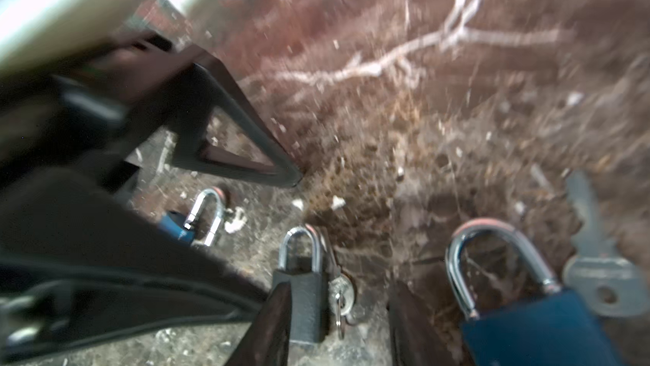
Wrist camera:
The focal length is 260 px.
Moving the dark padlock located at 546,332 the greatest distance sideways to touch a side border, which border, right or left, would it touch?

left

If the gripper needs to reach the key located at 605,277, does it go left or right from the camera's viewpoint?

right

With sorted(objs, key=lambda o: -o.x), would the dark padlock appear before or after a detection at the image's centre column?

before

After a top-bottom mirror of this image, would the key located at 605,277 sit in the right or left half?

right

